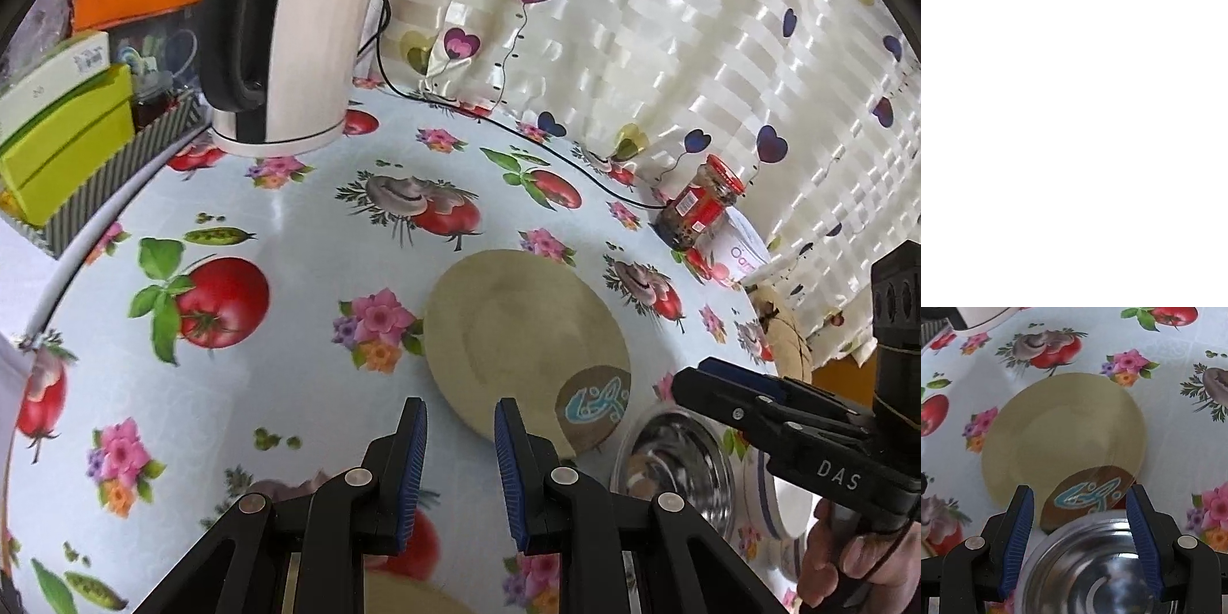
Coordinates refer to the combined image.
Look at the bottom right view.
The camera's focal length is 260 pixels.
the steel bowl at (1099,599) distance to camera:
178 mm
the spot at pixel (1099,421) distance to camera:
229 mm
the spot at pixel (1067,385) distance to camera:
248 mm
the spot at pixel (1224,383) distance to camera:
224 mm
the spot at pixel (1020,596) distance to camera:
157 mm
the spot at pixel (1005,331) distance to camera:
350 mm
